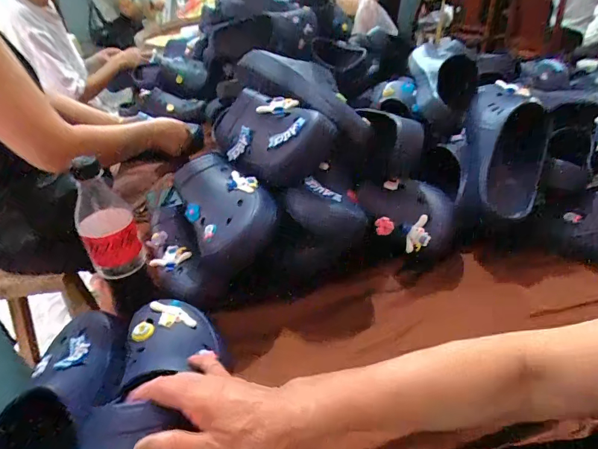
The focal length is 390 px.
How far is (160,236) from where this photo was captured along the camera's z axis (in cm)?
57.8

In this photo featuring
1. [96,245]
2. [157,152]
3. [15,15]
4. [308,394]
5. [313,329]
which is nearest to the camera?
[308,394]

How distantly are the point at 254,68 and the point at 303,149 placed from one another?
0.506 ft

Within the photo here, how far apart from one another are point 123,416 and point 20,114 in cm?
56.9

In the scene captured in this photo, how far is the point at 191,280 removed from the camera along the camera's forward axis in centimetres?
52.9

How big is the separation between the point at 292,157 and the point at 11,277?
678 millimetres

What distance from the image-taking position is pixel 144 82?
1278mm

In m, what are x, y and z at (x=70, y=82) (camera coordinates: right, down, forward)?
(-0.780, -0.485, 1.319)

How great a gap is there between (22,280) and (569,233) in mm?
1038

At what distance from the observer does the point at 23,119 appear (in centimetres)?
63.7

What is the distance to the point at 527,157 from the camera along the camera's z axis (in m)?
0.64

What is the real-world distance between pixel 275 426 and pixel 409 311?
31.6 centimetres

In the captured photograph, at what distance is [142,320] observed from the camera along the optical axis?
1.528 ft

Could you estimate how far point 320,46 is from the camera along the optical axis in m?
1.13

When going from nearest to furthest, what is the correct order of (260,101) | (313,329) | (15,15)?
(313,329)
(260,101)
(15,15)

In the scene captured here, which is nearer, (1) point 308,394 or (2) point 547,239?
(1) point 308,394

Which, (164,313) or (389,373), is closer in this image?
(389,373)

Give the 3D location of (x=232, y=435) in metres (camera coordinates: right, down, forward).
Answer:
(-0.049, 0.158, 0.289)

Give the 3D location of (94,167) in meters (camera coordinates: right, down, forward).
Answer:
(-0.233, -0.065, 0.440)

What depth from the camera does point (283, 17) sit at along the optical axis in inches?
41.86

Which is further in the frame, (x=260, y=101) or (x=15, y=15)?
(x=15, y=15)

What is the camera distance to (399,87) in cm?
80.3

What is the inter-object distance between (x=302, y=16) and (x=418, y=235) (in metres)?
0.81
